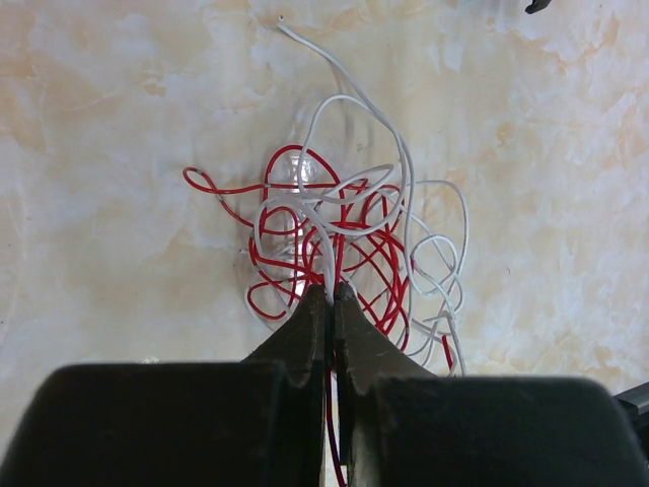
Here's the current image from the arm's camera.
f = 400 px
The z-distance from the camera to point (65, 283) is 14 cm.
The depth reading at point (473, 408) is 3 cm.
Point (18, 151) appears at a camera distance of 13 cm.
